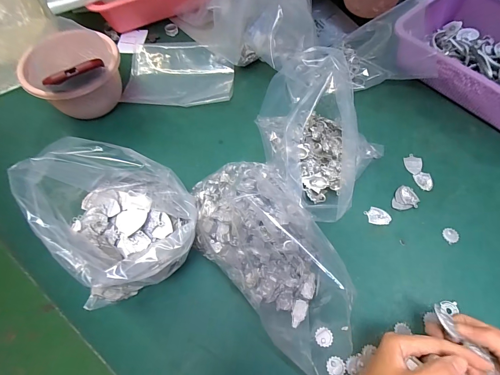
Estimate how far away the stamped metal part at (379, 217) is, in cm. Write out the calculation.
Edge pixels: (363, 212), (391, 220)
Actual span ~ 4.2 cm
Span in pixels = sqrt((391 - 363)**2 + (220 - 212)**2) = 29 px
Focal length ~ 290 px
Distance = focal length * actual span / span in pixels = 290 * 4.2 / 29 = 42.0 cm
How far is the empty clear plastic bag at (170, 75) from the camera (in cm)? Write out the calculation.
Edge pixels: (130, 70), (234, 77)
Actual span ~ 19.2 cm
Span in pixels = sqrt((234 - 130)**2 + (77 - 70)**2) = 104 px
Distance = focal length * actual span / span in pixels = 290 * 19.2 / 104 = 53.5 cm
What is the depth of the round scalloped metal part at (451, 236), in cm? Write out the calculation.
Edge pixels: (442, 236), (459, 236)
Actual span ~ 2.4 cm
Span in pixels = 459 - 442 = 17 px
Distance = focal length * actual span / span in pixels = 290 * 2.4 / 17 = 40.9 cm
